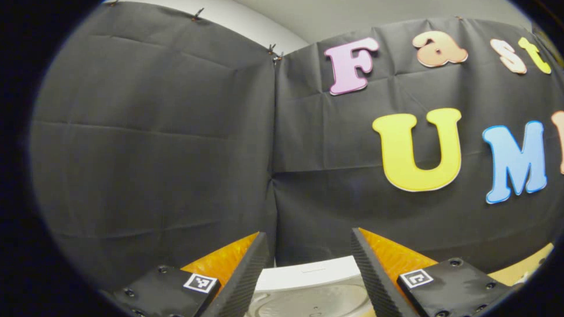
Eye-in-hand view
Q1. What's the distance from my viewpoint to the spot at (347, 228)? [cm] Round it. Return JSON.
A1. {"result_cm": 67}

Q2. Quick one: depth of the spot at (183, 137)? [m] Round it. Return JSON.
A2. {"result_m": 0.66}

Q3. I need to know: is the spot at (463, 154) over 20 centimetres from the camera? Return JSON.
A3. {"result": true}

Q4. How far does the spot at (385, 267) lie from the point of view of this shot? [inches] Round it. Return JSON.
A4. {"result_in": 3}

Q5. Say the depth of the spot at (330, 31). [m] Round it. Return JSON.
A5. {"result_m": 2.16}

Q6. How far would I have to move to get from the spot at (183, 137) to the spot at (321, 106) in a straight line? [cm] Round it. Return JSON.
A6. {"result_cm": 64}

